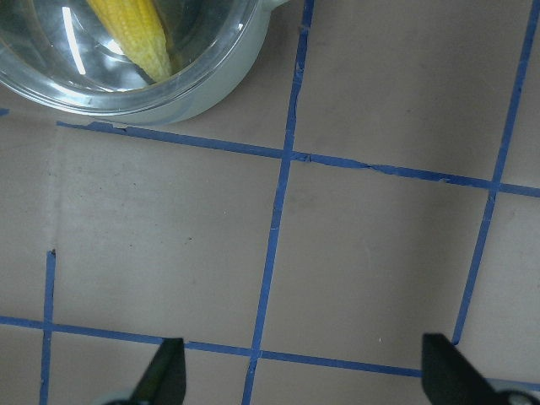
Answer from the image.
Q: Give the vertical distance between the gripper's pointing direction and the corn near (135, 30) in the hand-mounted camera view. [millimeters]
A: 178 up
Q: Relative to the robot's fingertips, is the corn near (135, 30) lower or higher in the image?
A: higher
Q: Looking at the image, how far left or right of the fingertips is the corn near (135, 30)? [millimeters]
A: 122 to the left
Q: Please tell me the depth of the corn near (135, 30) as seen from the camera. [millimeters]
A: 316
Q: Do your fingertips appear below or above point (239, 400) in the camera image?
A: above
